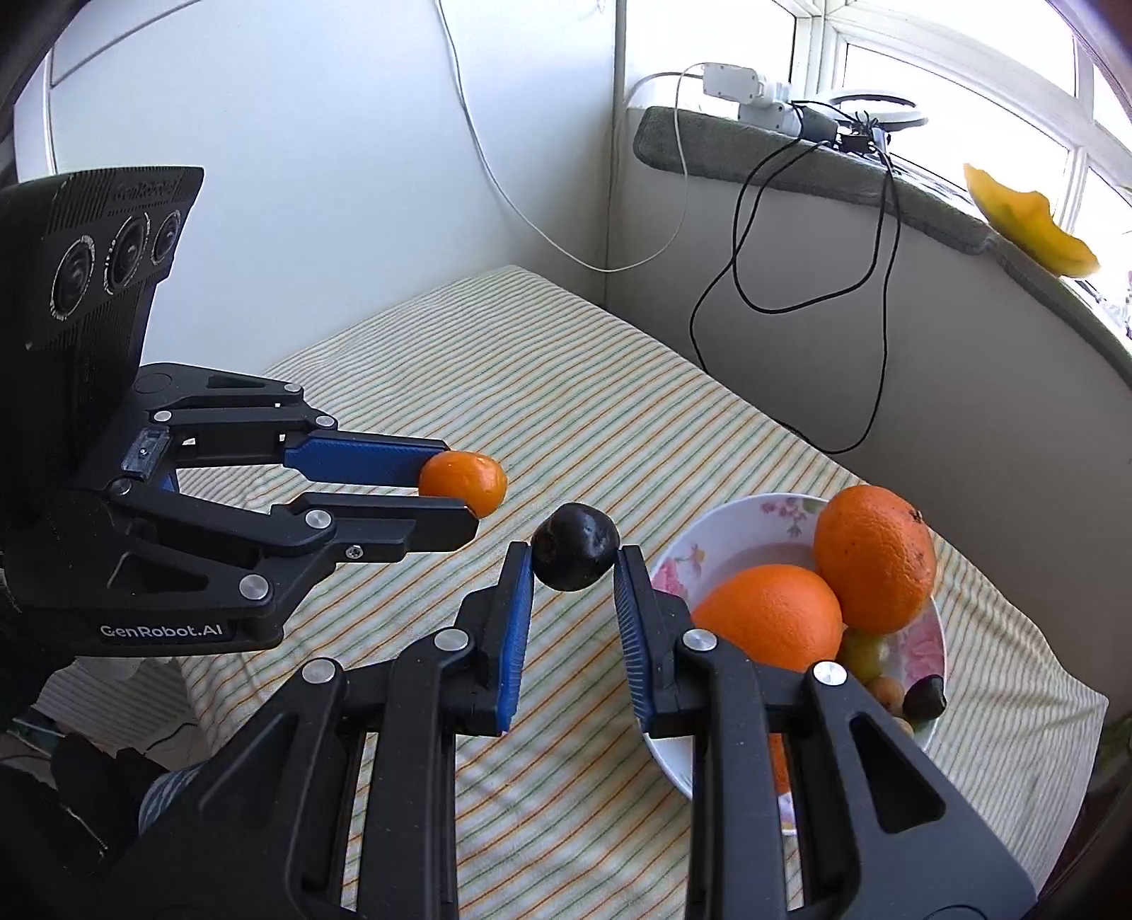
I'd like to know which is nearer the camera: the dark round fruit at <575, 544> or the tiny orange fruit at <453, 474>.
The dark round fruit.
